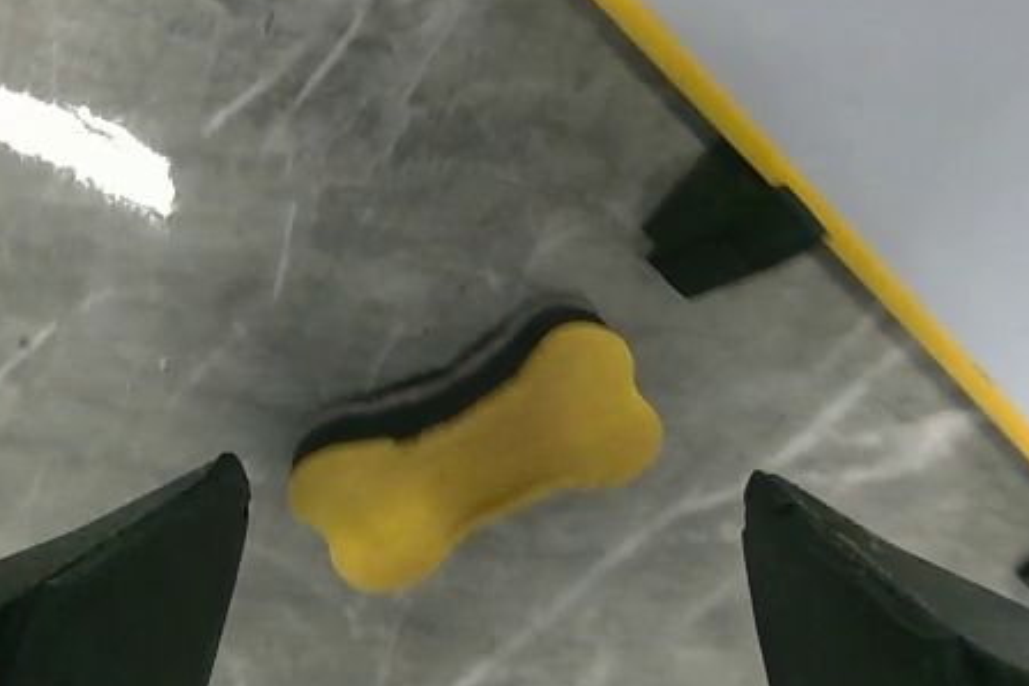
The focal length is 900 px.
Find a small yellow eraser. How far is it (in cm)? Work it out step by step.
Pixel: (406, 468)
Edges: (307, 523), (633, 367)
Size in the image = √((633 - 307)² + (523 - 367)²) = 361 px
Actual size ≈ 7.2 cm
Distance from the camera = focal length · actual size / size in the image = 900 · 7.2 / 361 = 18.0 cm
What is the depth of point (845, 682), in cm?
11.0
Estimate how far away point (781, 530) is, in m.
0.14
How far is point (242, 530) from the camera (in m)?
0.15
